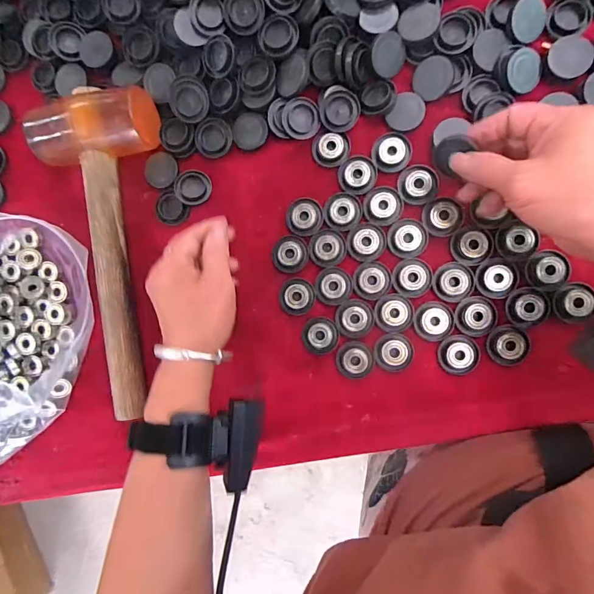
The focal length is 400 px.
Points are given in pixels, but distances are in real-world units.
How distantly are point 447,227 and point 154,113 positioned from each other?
10.90 inches

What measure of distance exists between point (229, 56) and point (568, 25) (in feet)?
0.90

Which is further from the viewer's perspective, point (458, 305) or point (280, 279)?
point (280, 279)

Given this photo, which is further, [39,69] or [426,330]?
[39,69]

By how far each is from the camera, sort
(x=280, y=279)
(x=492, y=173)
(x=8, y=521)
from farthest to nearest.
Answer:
(x=8, y=521)
(x=280, y=279)
(x=492, y=173)

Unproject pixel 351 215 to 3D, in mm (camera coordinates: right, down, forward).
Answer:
(47, -71, 350)

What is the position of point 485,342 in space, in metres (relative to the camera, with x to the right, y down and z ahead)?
(0.157, 0.038, 0.335)

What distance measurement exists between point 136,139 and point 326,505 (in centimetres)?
110.2

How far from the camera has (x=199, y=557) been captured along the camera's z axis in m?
0.27

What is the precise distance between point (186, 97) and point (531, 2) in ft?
0.94

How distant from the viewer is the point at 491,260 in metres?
0.33

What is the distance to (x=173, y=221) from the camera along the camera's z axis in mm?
381

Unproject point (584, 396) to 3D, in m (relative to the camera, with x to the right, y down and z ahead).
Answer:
(0.234, 0.081, 0.326)

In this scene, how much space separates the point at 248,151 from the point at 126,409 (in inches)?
10.27

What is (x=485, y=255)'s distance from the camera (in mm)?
332

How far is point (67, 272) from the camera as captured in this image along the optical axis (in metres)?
0.40

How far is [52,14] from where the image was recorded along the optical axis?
386 mm

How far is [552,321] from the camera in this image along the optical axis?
0.33m

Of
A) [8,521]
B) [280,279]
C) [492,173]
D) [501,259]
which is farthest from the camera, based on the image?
[8,521]

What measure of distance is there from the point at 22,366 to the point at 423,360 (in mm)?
384

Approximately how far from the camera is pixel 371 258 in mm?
349

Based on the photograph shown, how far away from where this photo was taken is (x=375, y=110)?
1.117 feet

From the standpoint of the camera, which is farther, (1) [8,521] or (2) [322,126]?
(1) [8,521]
